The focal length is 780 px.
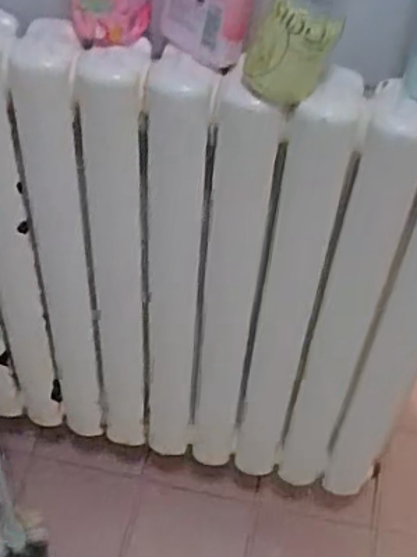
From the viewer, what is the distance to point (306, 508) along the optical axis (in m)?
1.247

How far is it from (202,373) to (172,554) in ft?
1.156

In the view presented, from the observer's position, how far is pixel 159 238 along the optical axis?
90.3 centimetres

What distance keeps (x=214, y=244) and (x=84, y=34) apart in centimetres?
26.1

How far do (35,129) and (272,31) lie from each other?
0.273m

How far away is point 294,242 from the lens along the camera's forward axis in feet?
2.791

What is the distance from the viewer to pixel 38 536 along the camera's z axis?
118.2 cm

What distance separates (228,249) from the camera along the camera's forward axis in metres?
0.883

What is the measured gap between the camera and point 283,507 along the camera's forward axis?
124.4 centimetres

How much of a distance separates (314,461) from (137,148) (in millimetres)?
560

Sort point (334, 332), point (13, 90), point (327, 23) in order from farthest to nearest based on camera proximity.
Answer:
1. point (334, 332)
2. point (13, 90)
3. point (327, 23)

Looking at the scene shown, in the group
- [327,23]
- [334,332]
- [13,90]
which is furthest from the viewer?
[334,332]

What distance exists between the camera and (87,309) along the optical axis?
991mm

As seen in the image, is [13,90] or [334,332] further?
[334,332]

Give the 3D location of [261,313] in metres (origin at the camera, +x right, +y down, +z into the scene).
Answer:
(0.064, 0.044, 0.943)

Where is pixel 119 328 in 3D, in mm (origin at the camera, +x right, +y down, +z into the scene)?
(-117, 67, 1008)

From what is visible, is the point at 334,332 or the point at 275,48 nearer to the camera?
the point at 275,48

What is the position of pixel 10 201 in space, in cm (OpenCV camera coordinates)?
(-22.4, -8.4, 88.1)

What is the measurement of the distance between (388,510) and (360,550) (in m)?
0.083

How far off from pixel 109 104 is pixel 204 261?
0.223m

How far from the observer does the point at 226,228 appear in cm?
86.5

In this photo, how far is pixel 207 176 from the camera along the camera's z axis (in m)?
0.818

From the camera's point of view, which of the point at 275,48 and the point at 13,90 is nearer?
the point at 275,48
